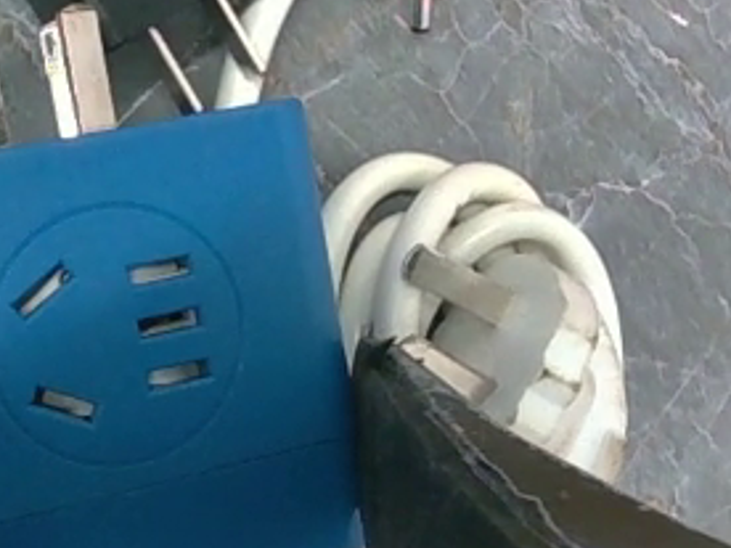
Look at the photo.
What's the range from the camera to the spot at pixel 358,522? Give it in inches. 5.8 in.
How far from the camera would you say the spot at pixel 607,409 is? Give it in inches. 7.6 in.
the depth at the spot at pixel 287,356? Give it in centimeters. 14.0 cm.
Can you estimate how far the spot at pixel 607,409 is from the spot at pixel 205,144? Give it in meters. 0.089 m.
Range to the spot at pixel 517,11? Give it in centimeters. 22.0 cm.
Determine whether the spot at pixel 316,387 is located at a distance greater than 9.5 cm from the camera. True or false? True.
